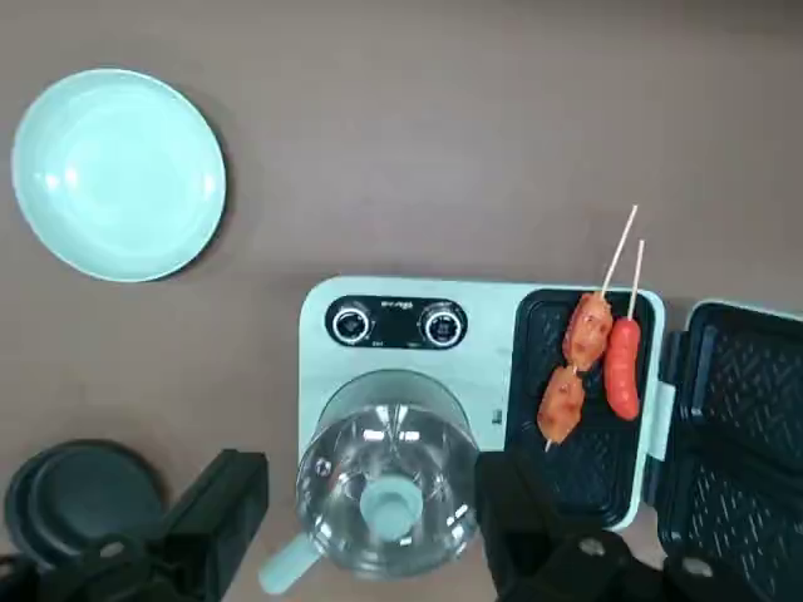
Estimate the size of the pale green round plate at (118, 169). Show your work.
Real size ≈ 20.4 cm
Edge pixels: (40, 96), (198, 254)
Size in pixels = √((198 - 40)² + (254 - 96)²) = 223 px
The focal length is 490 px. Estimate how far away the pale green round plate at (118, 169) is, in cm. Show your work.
Depth = focal length × real size / size in pixels = 490 × 20.4 / 223 = 44.8 cm
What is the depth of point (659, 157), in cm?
49.9
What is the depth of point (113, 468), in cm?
52.3
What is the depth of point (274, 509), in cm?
54.8
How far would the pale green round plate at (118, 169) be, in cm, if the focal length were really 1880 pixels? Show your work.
Depth = focal length × real size / size in pixels = 1880 × 20.4 / 223 = 172.0 cm
